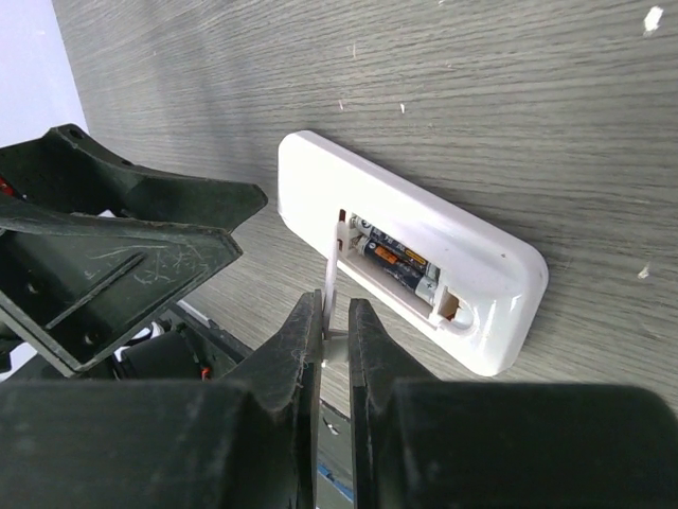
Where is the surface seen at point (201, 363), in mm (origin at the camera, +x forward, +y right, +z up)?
(413, -123, -98)

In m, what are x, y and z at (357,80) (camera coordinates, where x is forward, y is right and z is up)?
(0.181, 0.007, 0.069)

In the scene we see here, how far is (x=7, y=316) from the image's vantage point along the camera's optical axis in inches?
7.16

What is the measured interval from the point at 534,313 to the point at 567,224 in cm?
2.8

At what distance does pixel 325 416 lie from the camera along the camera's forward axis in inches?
11.39

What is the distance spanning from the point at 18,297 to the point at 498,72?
0.192 metres

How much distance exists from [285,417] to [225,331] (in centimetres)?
35.0

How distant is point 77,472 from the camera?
3.0 centimetres

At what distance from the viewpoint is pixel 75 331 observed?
192 mm

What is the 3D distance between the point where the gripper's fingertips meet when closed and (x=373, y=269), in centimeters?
3.3

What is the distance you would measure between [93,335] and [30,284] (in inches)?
1.26

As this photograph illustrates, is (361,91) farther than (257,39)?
No

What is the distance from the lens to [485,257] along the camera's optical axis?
136mm

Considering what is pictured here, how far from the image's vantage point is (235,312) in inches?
13.92

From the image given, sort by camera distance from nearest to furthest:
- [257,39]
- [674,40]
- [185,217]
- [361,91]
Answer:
1. [674,40]
2. [361,91]
3. [257,39]
4. [185,217]

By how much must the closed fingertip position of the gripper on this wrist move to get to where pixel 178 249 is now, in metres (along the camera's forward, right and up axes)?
(0.037, -0.064, 0.019)

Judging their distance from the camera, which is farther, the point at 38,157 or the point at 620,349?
the point at 38,157

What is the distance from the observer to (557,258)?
138 millimetres

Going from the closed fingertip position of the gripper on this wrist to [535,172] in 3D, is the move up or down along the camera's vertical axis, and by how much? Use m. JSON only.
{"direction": "up", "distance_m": 0.042}

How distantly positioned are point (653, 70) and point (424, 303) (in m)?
0.093

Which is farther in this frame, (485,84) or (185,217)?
(185,217)

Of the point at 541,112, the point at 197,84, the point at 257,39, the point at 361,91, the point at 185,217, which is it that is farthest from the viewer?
the point at 197,84

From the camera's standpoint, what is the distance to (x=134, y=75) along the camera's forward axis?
0.372 metres

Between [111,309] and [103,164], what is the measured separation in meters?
0.090

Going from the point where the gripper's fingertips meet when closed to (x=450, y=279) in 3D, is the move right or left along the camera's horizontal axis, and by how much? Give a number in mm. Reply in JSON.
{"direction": "right", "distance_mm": 36}

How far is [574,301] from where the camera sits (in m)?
0.138

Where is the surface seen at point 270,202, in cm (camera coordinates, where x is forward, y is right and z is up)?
(26.3, -3.9, 3.0)
